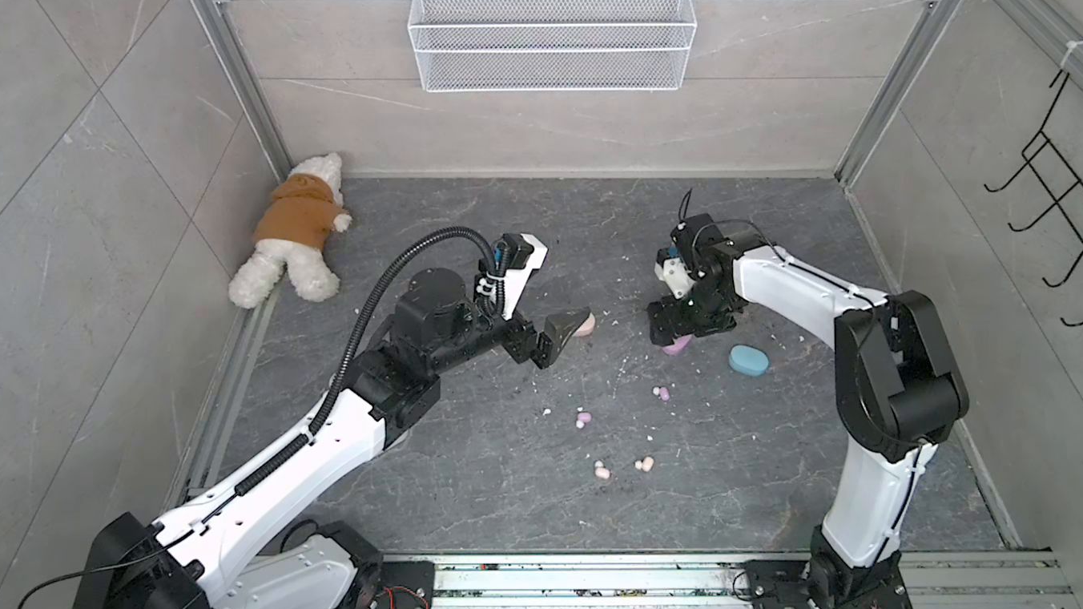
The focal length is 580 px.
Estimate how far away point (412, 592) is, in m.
0.741
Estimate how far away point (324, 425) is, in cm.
51.5
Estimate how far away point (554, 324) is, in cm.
64.2
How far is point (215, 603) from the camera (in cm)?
42.6
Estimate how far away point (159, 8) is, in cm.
86.4
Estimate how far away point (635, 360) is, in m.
0.968
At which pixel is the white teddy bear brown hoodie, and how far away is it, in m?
(300, 214), 1.070 m
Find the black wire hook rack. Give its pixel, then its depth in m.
(1041, 154), 0.785 m
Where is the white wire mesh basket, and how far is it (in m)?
(656, 21), 0.941 m
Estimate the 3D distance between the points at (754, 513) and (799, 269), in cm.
40.0
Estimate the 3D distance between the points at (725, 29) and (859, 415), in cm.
70.5
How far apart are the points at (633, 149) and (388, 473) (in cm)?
76.2
